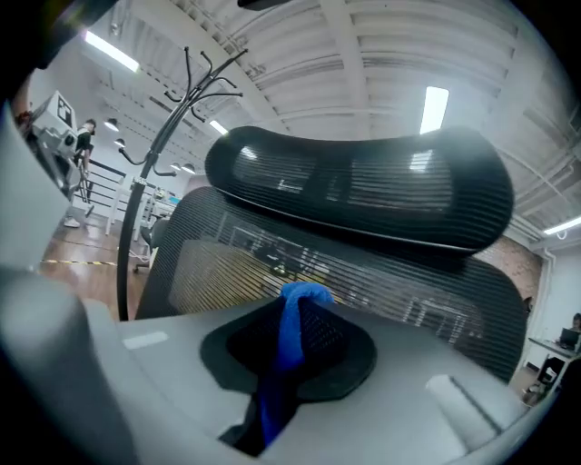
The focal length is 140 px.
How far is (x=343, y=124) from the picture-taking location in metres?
1.823

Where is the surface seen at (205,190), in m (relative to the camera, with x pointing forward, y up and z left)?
(0.236, 0.077, 0.169)

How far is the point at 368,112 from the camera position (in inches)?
44.94

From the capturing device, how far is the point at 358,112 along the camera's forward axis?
1205mm

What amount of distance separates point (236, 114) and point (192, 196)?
10.516ft

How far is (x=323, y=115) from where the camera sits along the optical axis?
179.6 cm

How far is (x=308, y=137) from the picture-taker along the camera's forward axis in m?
2.445

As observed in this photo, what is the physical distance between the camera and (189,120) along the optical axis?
2.306 metres

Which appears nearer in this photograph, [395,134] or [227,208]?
[227,208]

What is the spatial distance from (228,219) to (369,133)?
7.307 ft

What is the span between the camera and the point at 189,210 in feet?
0.751

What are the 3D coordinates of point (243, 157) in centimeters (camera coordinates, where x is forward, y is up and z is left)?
(20.5, 12.0, 8.0)

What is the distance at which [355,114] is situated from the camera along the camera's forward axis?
4.380 feet

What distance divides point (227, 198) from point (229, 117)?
346.6cm

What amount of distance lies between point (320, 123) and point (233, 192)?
2577mm

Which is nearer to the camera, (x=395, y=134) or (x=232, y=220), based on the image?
(x=232, y=220)

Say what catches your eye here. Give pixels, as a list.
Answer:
- coat stand [159, 145]

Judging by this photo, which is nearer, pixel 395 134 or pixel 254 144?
pixel 254 144
